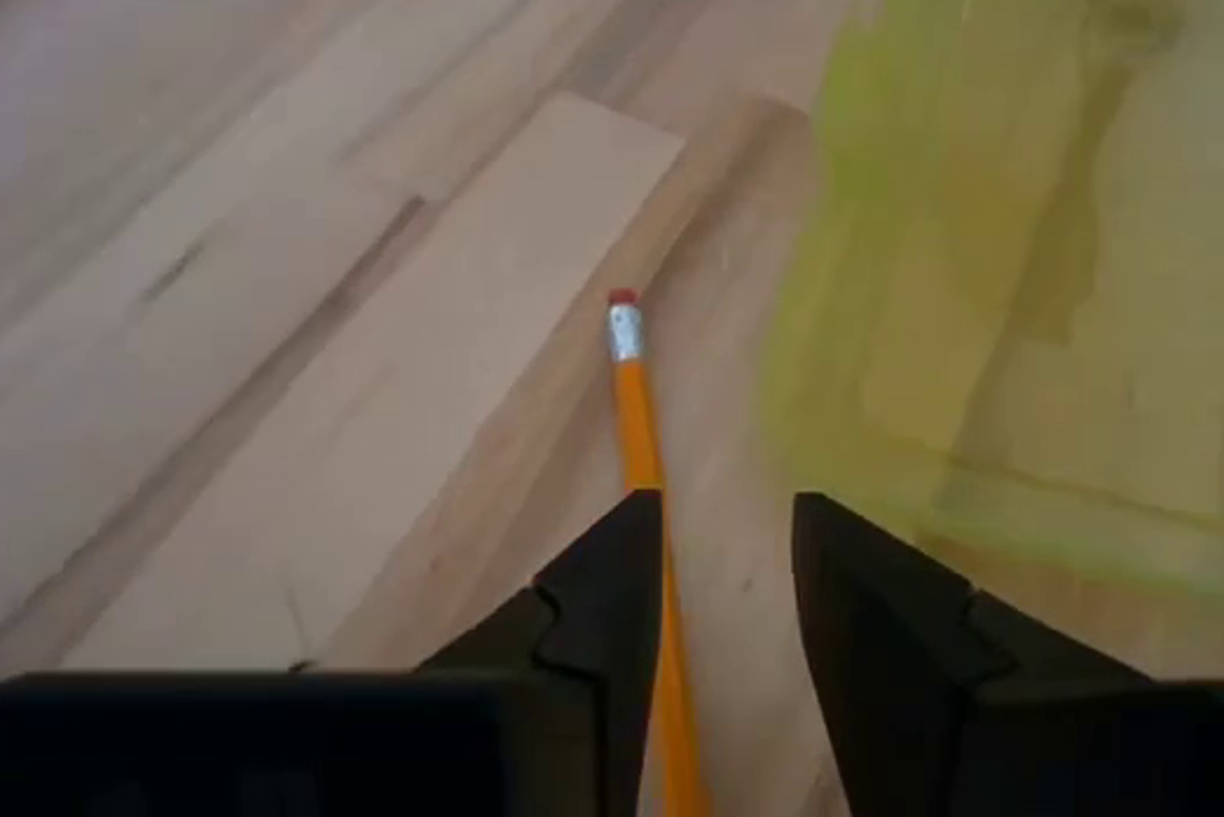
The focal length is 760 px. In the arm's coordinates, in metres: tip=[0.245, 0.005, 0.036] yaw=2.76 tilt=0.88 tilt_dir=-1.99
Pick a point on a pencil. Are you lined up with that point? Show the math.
Pencil: pixel (675, 736)
Where the gripper would land if lowered vertically: (709, 618)
Offset right in the image ≈ -0.007 m
Offset up in the image ≈ -0.021 m
Image right, in the arm's axes = (cos(yaw), sin(yaw)) = (cos(2.76), sin(2.76)) = (-0.928, 0.372)
Image up, in the arm's axes = (-sin(yaw), cos(yaw)) = (-0.372, -0.928)
Move = offset right × image right + offset up × image up = -0.007 × (-0.928, 0.372) + (-0.021) × (-0.372, -0.928) = (0.014, 0.017) m
New position = tip + move = (0.245, 0.005) + (0.014, 0.017) = (0.259, 0.022) m
Distance to move = √(0.014² + 0.017²) = 0.022 m
Lined up (within 0.02 m)? 0.022 ≥ 0.02, so no
